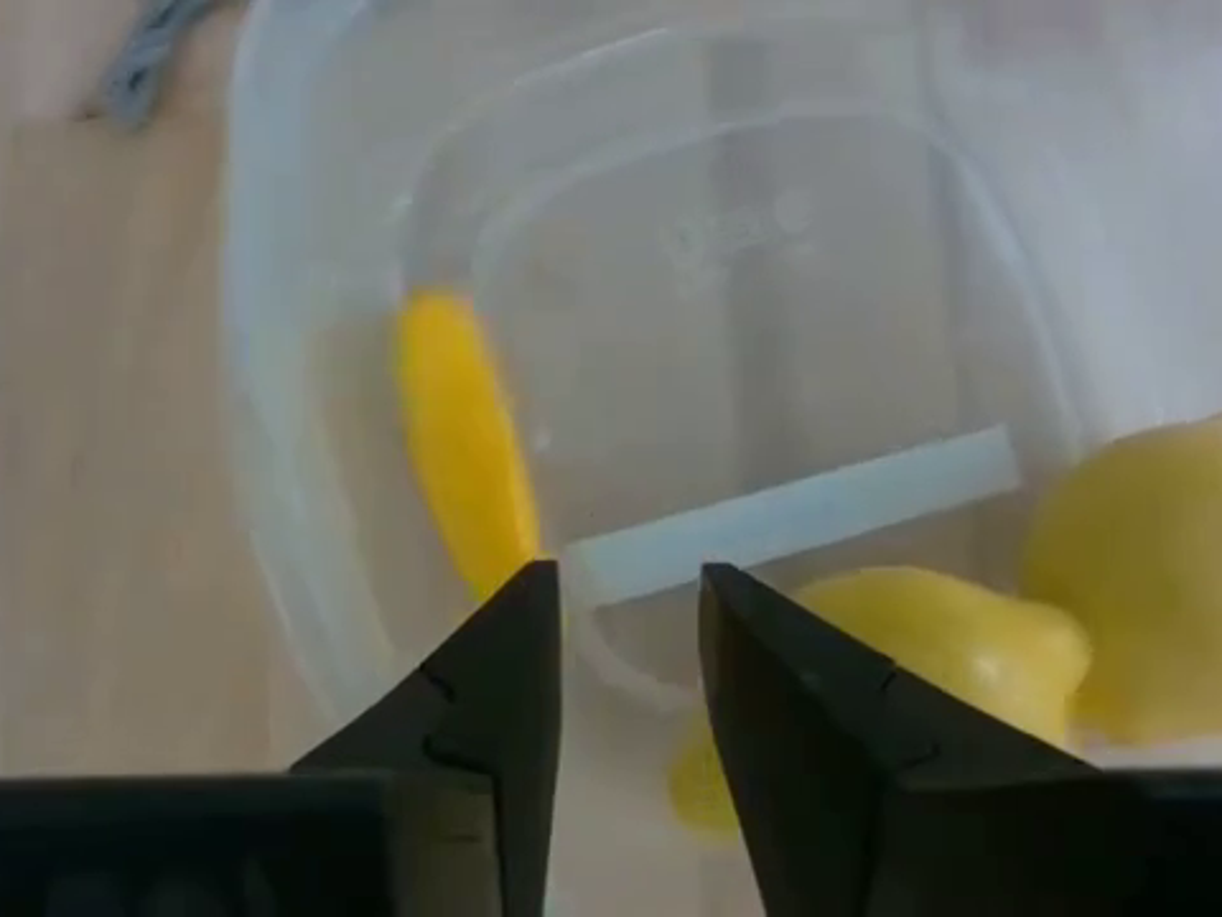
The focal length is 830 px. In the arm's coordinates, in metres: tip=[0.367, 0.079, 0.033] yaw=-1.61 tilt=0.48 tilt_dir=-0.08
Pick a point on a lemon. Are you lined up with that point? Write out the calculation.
Lemon: pixel (1200, 556)
Where the gripper would land: (626, 583)
Offset right in the image ≈ 0.078 m
Offset up in the image ≈ 0.004 m
Image right, in the arm's axes = (cos(yaw), sin(yaw)) = (cos(-1.61), sin(-1.61)) = (-0.039, -0.999)
Image up, in the arm's axes = (-sin(yaw), cos(yaw)) = (0.999, -0.039)
Move = offset right × image right + offset up × image up = 0.078 × (-0.039, -0.999) + 0.004 × (0.999, -0.039) = (0.001, -0.078) m
Target = tip + move = (0.367, 0.079) + (0.001, -0.078) = (0.368, 0.001) m
Distance to move = √(0.001² + (-0.078)²) = 0.078 m
Lined up (within 0.02 m)? 0.078 ≥ 0.02, so no
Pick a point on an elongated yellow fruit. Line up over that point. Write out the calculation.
Elongated yellow fruit: pixel (454, 403)
Where the gripper would land: (626, 583)
Offset right in the image ≈ -0.028 m
Offset up in the image ≈ 0.029 m
Image right, in the arm's axes = (cos(yaw), sin(yaw)) = (cos(-1.61), sin(-1.61)) = (-0.039, -0.999)
Image up, in the arm's axes = (-sin(yaw), cos(yaw)) = (0.999, -0.039)
Move = offset right × image right + offset up × image up = -0.028 × (-0.039, -0.999) + 0.029 × (0.999, -0.039) = (0.030, 0.027) m
Target = tip + move = (0.367, 0.079) + (0.030, 0.027) = (0.397, 0.106) m
Distance to move = √(0.030² + 0.027²) = 0.040 m
Lined up to begin with (within 0.02 m)? 0.040 ≥ 0.02, so no
